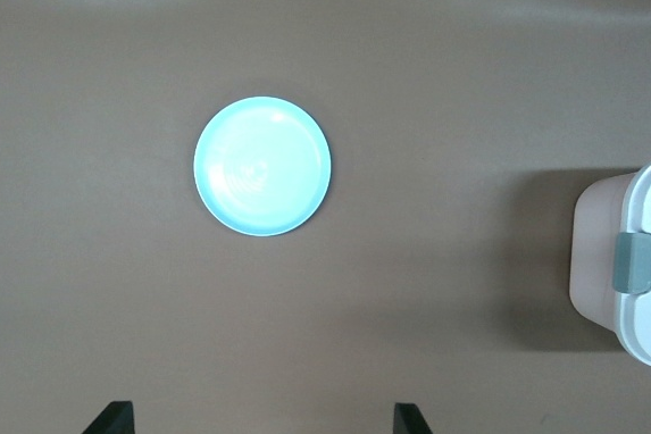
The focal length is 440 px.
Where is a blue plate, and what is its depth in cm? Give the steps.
Position in the image: (263, 167)
Edges: (262, 97), (262, 236)
Apparent span = 236 - 97 = 139 px
Physical span ~ 18.6 cm
Depth = focal length * physical span / apparent span = 440 * 18.6 / 139 = 58.9 cm
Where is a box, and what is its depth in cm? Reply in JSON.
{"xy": [616, 269], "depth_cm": 47.1}
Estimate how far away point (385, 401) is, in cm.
64.5
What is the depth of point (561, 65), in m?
0.58
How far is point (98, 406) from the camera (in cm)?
66.0
